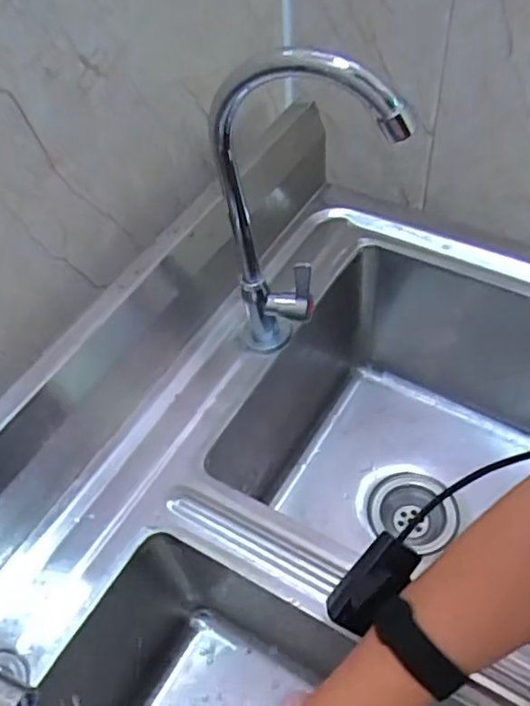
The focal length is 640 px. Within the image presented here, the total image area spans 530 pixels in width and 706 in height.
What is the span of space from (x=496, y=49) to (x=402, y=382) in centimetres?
44.4

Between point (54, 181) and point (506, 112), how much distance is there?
514 millimetres

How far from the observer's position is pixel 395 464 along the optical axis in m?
0.869

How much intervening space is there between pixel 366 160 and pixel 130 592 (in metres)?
0.638

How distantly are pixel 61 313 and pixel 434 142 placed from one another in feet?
1.690

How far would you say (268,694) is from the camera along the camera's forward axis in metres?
0.697

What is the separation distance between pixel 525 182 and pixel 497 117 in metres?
0.093

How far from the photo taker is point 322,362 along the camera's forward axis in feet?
2.966

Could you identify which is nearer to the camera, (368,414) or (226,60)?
(368,414)

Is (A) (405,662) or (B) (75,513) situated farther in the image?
(B) (75,513)

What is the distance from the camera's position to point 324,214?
2.694 feet

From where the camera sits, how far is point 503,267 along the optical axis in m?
0.704

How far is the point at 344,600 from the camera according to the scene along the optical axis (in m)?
0.419

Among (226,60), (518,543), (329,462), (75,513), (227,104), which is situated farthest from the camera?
(226,60)

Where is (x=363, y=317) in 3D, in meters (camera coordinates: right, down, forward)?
(0.137, -0.049, 0.888)

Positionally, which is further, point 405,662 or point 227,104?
point 227,104

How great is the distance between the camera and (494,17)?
665mm

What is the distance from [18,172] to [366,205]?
0.428 m

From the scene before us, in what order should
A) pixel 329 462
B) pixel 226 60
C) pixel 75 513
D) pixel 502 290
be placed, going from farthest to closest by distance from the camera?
pixel 226 60 → pixel 329 462 → pixel 502 290 → pixel 75 513

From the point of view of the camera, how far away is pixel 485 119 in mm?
774

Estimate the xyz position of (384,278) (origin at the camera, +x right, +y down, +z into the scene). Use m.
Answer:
(0.152, -0.094, 0.812)

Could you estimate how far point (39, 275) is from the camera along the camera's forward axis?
62.1 centimetres

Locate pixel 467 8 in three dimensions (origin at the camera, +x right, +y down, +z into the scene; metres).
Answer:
(0.235, -0.398, 0.750)
